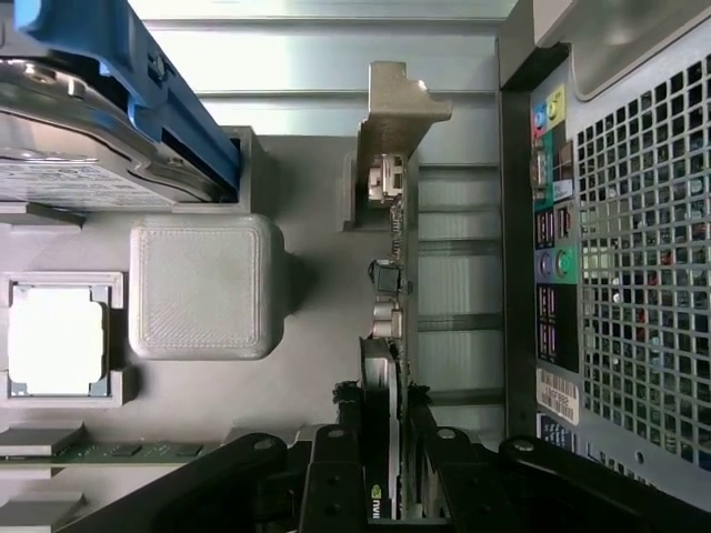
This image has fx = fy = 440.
Prompt: Who's farther from the camera here, point (129, 23) or the cpu?
Response: The cpu.

Prompt: Which is nearer to us in this shot, point (619, 109) or the grey tray at (316, 212)?
Response: Point (619, 109).

Prompt: What's the camera's distance to the gpu at (384, 361)? Measure in centimeters.
Response: 15 centimetres.

